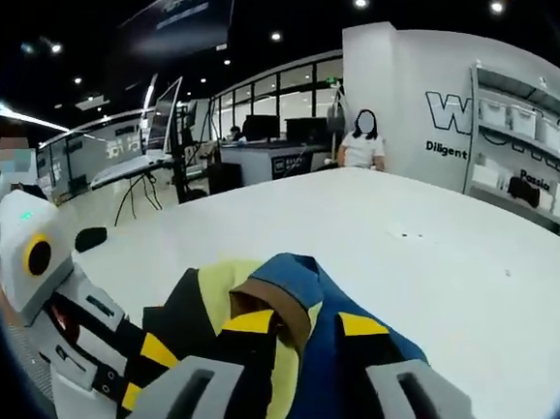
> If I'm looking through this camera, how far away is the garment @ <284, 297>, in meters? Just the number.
0.122
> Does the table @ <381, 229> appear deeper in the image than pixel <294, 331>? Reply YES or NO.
YES
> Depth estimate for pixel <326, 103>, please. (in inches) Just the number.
124.5
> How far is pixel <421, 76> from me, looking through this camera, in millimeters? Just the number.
1591
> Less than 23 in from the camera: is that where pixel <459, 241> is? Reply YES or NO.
YES
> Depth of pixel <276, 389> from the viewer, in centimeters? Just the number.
8.0
